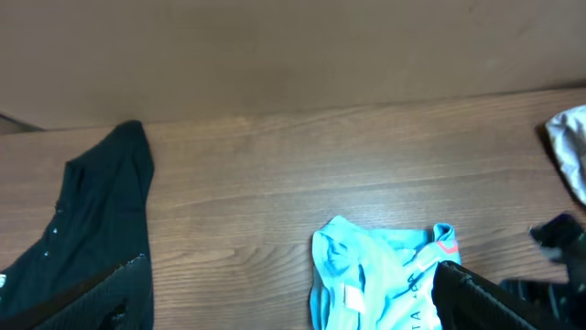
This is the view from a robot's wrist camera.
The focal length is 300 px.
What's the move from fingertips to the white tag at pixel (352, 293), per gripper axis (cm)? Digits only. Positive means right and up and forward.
(8, -28, 23)
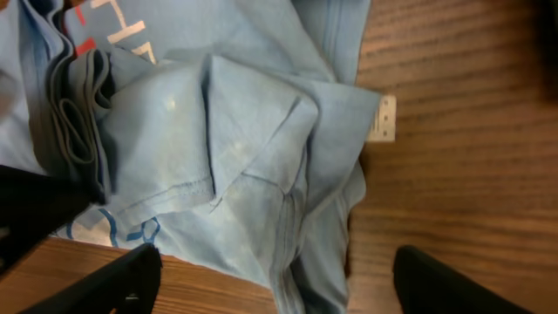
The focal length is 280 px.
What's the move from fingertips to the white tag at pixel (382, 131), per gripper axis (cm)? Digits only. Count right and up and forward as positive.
(6, 2, 9)
